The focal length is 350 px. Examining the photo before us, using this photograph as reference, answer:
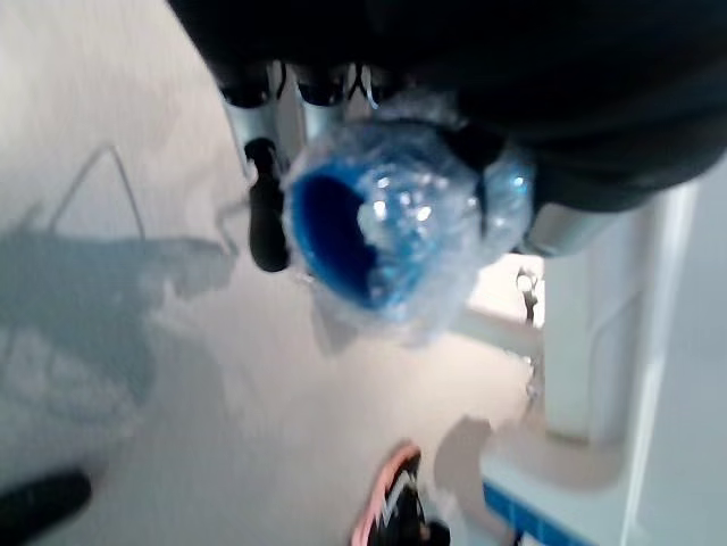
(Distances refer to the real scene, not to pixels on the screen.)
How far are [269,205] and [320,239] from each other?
38 mm

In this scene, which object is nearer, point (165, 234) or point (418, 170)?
point (418, 170)

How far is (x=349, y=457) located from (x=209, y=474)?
30.5 cm

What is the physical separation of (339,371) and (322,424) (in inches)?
4.43

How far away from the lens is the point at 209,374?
57.2 centimetres

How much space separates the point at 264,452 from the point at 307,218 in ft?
2.161

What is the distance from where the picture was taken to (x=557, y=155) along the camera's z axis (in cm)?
7.0

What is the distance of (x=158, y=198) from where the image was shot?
50.9 centimetres

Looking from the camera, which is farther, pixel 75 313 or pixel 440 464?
pixel 440 464

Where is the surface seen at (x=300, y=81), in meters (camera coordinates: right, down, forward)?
(-0.024, -0.072, 0.121)

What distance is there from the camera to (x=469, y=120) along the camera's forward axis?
7.5 centimetres

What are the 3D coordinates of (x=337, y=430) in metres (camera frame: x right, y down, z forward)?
(-0.071, 0.298, 0.762)

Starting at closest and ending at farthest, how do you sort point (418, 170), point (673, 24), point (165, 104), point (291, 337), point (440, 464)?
1. point (673, 24)
2. point (418, 170)
3. point (165, 104)
4. point (291, 337)
5. point (440, 464)

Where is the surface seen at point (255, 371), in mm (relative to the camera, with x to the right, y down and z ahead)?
(-203, 139, 622)

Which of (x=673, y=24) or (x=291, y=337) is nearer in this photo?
(x=673, y=24)

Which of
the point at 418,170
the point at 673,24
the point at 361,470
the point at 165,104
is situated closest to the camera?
the point at 673,24

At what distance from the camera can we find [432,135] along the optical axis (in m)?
0.080

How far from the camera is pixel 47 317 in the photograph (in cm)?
44.2

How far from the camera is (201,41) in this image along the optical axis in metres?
0.085

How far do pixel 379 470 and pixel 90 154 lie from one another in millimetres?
827

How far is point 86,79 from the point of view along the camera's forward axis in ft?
1.473

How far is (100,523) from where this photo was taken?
0.492 m

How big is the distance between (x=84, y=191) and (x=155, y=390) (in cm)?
28.7
